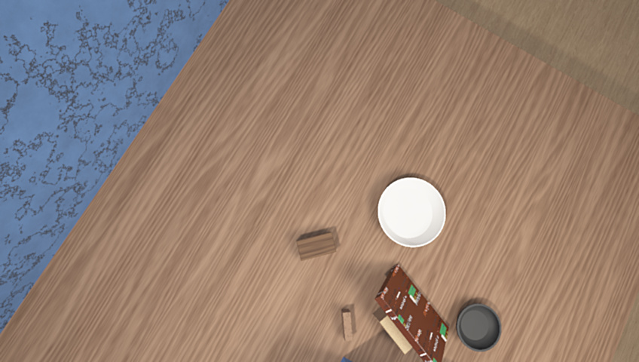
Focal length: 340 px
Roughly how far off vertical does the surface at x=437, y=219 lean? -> Around 33°.
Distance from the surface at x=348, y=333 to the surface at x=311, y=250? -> Around 183 mm.
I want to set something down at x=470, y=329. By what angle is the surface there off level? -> Around 0°.
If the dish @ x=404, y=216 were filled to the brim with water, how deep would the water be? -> Around 28 mm.
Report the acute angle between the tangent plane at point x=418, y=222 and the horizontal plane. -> Around 0°.
